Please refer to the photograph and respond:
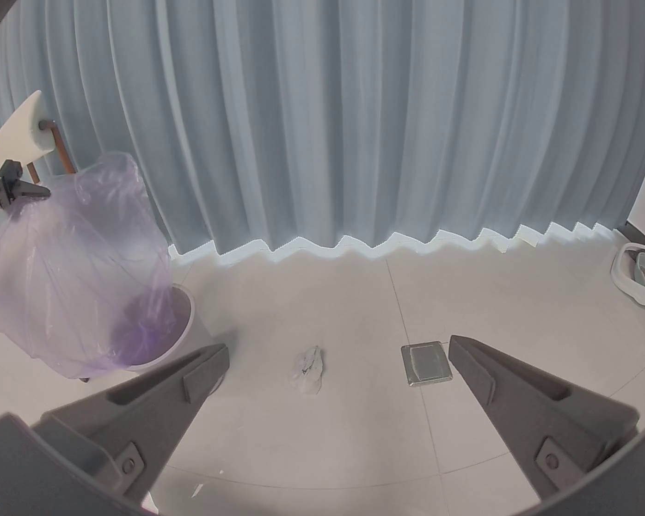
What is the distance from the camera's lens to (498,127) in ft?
1.820

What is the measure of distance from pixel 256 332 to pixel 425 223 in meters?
0.688

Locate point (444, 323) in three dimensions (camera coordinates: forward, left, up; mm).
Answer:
(652, -358, -202)

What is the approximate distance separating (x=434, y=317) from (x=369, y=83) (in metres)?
0.704

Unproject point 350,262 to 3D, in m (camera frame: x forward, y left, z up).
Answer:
(0.887, -0.102, -0.019)

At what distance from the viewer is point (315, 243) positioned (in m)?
0.948

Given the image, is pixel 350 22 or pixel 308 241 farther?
pixel 308 241

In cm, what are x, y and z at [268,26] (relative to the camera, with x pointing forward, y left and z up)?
(47.1, 16.4, 62.8)

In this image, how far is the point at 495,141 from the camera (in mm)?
586

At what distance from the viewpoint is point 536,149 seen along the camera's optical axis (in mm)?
563

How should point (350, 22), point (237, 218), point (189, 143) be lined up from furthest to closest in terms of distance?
point (237, 218) → point (189, 143) → point (350, 22)

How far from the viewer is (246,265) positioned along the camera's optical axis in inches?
36.45

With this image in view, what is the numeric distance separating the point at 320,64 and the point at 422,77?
0.963 ft

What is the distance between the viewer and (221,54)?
0.526 metres

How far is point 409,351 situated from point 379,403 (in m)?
0.164

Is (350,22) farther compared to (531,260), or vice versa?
(531,260)

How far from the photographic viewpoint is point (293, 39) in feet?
1.577

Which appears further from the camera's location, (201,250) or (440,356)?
(201,250)

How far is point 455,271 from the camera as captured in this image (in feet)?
2.605

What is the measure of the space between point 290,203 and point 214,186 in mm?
281

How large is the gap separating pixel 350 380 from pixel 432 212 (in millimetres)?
609

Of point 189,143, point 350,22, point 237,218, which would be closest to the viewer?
point 350,22

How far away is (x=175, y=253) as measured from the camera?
102.0cm
